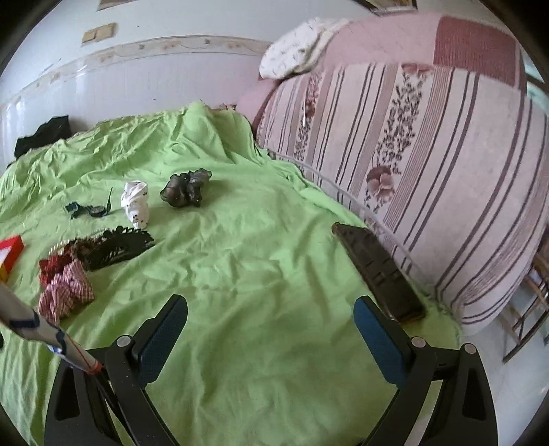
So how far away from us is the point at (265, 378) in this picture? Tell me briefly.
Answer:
Somewhere near 13.4 centimeters.
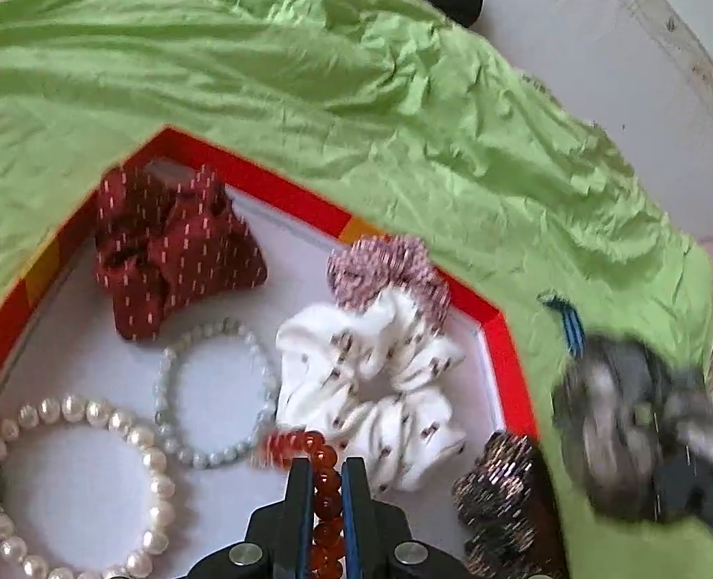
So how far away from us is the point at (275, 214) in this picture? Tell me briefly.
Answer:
Somewhere near 25.1 centimeters.
